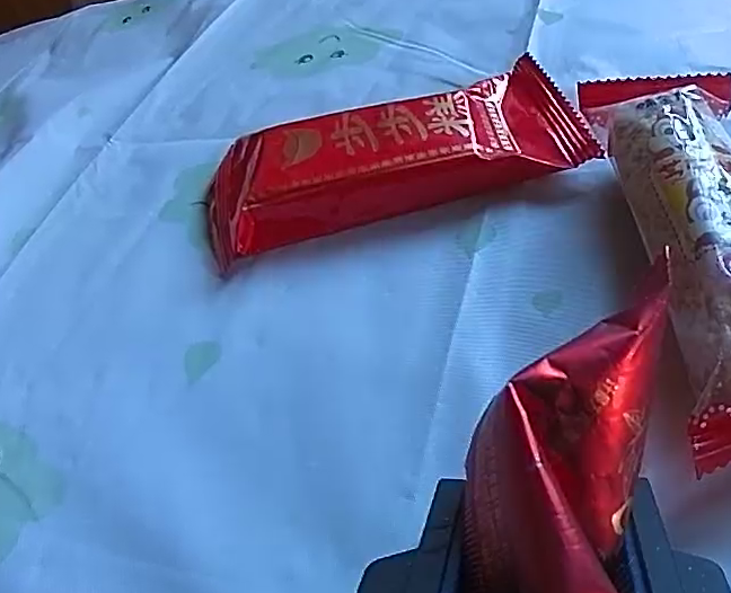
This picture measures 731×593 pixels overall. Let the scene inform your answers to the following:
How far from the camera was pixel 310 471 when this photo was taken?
14.3 cm

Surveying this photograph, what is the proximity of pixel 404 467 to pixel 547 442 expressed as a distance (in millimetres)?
54

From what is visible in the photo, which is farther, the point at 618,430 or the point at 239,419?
the point at 239,419

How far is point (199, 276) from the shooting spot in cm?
20.1

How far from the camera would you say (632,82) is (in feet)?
0.609

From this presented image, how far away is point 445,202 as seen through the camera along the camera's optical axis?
194mm

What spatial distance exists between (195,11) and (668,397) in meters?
0.338

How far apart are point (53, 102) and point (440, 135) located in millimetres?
232

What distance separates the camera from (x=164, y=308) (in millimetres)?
194

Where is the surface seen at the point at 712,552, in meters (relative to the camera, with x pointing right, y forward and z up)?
(0.059, 0.105, -0.046)

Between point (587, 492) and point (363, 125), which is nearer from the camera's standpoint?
point (587, 492)

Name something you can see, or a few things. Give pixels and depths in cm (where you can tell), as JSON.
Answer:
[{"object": "crumpled red foil snack", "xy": [555, 469], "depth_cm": 8.6}, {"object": "long red bar", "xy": [386, 171], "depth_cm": 19.0}, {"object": "clear-wrapped rice bar", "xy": [712, 257]}]

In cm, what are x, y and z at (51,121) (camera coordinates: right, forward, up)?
(-15.1, 29.5, 8.0)

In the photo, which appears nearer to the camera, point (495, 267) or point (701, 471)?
point (701, 471)

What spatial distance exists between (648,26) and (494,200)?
0.391 ft

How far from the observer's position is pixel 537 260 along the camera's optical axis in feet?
0.554

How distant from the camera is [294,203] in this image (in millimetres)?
194

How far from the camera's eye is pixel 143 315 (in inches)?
7.68
